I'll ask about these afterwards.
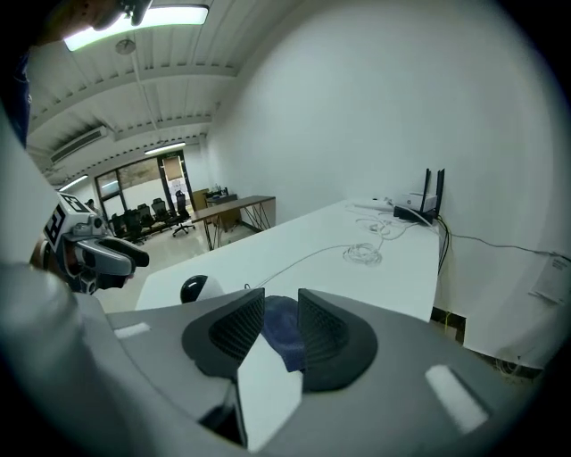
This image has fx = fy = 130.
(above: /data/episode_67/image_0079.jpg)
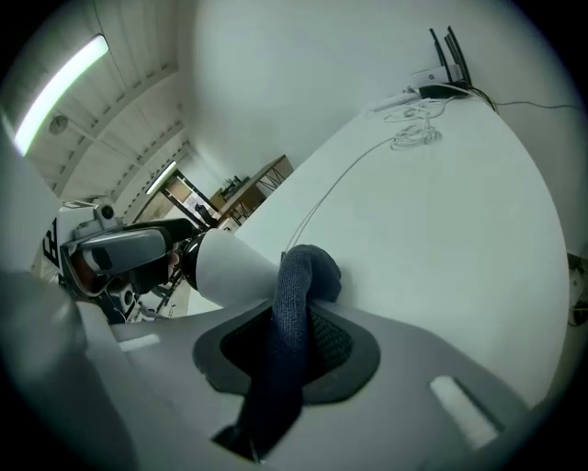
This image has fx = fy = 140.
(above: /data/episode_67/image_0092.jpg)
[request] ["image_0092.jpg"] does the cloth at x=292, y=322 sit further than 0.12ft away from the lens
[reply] Yes
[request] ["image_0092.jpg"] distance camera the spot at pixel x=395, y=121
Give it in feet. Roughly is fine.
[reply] 1
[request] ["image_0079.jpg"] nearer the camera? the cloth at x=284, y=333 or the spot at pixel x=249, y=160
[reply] cloth at x=284, y=333
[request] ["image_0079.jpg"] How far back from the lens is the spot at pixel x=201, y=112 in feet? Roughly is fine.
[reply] 8
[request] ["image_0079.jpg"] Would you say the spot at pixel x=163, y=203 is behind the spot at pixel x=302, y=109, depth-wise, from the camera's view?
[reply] Yes
